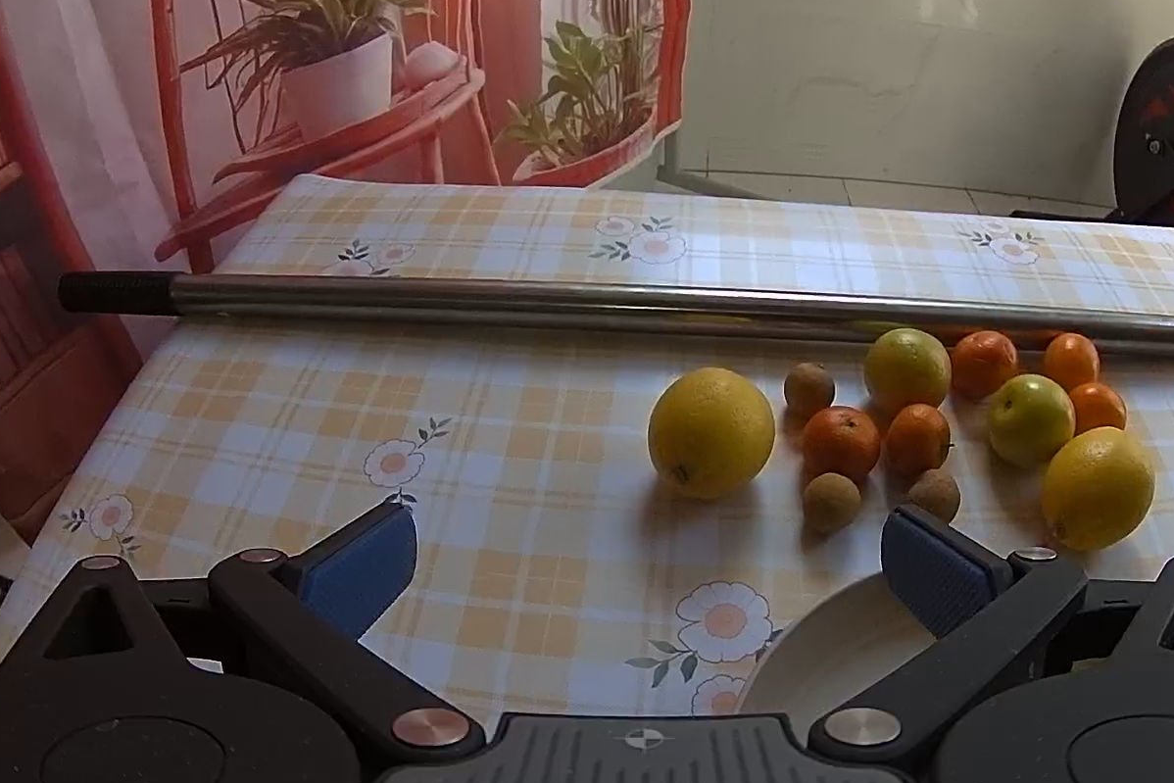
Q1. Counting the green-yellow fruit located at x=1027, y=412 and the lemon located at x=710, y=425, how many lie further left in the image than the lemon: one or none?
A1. none

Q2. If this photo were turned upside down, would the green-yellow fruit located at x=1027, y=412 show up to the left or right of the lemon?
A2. left

